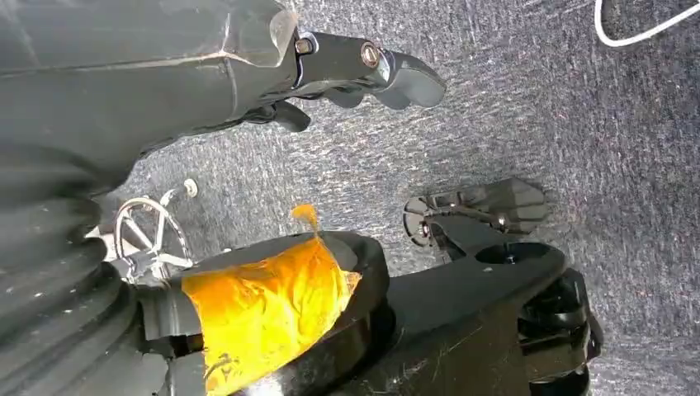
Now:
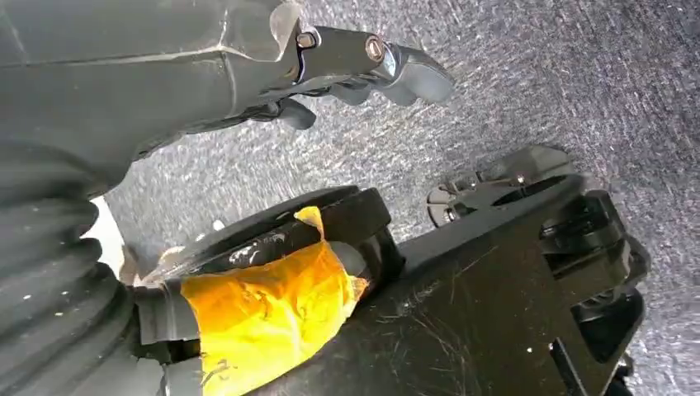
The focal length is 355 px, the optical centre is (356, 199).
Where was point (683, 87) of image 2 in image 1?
[660, 159]
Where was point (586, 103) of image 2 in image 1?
[573, 151]
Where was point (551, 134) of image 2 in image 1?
[535, 173]
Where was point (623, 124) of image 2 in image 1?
[601, 179]
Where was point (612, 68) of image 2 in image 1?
[604, 124]
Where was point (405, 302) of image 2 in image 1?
[394, 378]
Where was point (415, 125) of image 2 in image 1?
[409, 132]
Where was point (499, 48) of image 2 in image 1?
[507, 78]
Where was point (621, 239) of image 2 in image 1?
[585, 322]
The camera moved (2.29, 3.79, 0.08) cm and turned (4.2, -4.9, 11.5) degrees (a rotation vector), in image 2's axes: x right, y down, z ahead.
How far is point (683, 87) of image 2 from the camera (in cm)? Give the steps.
Same point in image 1: (660, 159)
Lens distortion: small
Without the rotation = (660, 159) rotated by (-4.2, 4.9, -11.5) degrees = (699, 116)
Disparity in y = 116 - 87 = 29 px
Pixels from centre = 116 - 199 = -83 px
Depth = (focal length * move down - pixels from centre * move ahead) / disparity = (355 * 3.79 - (-83) * 0.08) / 29 = (1345.45 - (-6.64)) / 29 = 1352.09 / 29 = 46.6 cm
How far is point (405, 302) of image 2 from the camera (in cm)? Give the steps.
Same point in image 1: (394, 378)
Lens distortion: small
Without the rotation = (394, 378) rotated by (-4.2, 4.9, -11.5) degrees = (467, 400)
Disparity in y = 400 - 302 = 98 px
Pixels from centre = 400 - 199 = 201 px
Depth = (focal length * move down - pixels from centre * move ahead) / disparity = (355 * 3.79 - 201 * 0.08) / 98 = (1345.45 - 16.08) / 98 = 1329.37 / 98 = 13.6 cm
